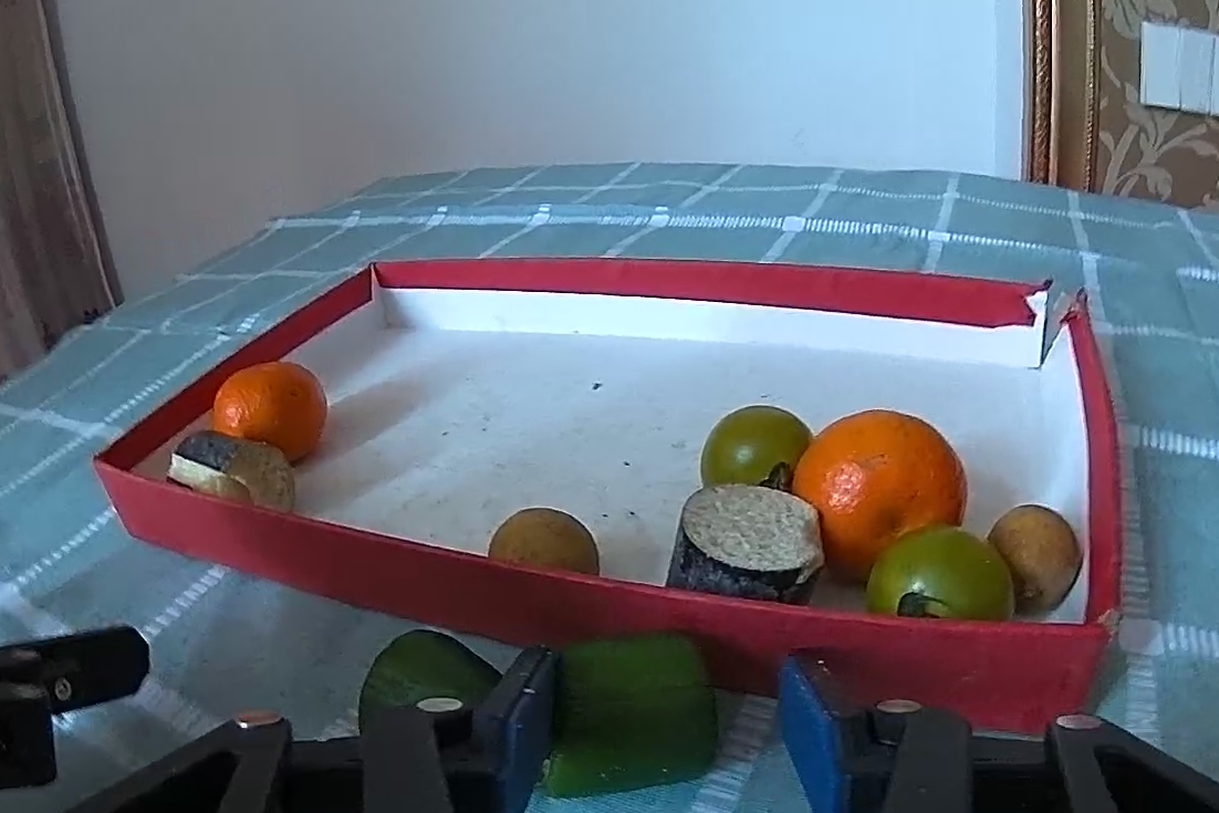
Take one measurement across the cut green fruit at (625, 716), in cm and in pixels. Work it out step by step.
True size ≈ 3.1 cm
Edges: (617, 638), (634, 789)
Apparent size = √((634 - 617)² + (789 - 638)²) = 152 px
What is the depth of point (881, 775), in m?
0.088
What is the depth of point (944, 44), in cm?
76.7
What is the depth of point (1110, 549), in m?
0.169
